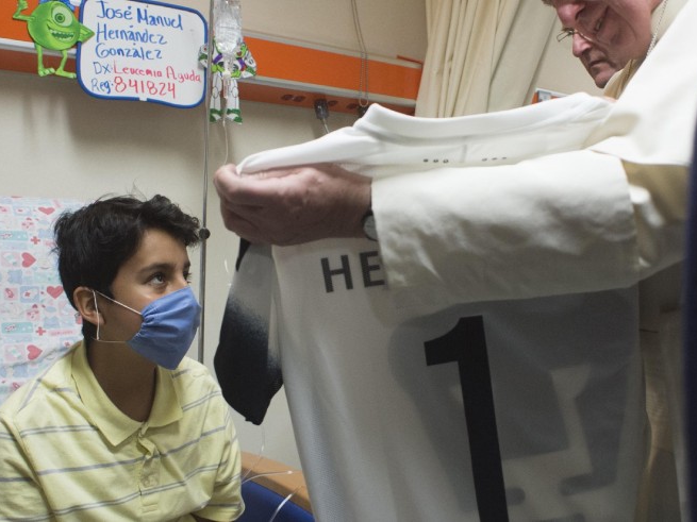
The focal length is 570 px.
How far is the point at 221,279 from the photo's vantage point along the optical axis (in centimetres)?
209

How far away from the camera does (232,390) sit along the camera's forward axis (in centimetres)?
78

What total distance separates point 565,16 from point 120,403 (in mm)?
1304

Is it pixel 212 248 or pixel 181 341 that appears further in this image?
pixel 212 248

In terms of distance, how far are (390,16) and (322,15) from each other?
0.32 metres

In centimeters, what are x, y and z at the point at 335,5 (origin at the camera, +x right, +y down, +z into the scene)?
(-5, -101, 227)

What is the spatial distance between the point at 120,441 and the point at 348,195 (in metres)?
0.94

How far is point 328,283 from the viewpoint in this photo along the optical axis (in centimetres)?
70

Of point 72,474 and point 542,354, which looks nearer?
point 542,354

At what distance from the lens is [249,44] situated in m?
2.03

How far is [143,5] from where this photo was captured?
5.94 feet

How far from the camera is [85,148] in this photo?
186 centimetres

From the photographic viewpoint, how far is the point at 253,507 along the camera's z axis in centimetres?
162

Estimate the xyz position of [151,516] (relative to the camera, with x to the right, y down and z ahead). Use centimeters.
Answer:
(-43, 56, 125)

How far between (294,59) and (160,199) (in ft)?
2.85

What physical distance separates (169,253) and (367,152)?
962 mm

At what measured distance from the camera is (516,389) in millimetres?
688

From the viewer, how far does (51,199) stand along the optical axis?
5.92 ft

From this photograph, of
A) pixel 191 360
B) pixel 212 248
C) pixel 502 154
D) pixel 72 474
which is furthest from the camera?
pixel 212 248

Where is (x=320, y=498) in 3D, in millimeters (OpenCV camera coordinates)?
(-34, 295, 710)

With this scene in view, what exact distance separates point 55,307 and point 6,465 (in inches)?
26.8

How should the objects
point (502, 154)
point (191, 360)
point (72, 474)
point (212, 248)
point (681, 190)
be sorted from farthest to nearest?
1. point (212, 248)
2. point (191, 360)
3. point (72, 474)
4. point (502, 154)
5. point (681, 190)

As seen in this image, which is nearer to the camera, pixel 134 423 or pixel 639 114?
pixel 639 114
